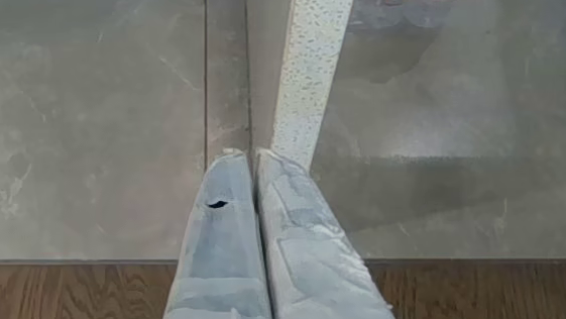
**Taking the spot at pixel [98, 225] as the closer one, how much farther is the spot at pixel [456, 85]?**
Around 17.1 centimetres

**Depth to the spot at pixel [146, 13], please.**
Around 98.5 centimetres

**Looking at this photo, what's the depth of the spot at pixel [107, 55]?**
Around 93.7 centimetres

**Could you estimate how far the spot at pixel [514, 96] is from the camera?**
Around 96.6 centimetres

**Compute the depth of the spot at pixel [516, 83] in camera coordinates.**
Around 97.9 centimetres

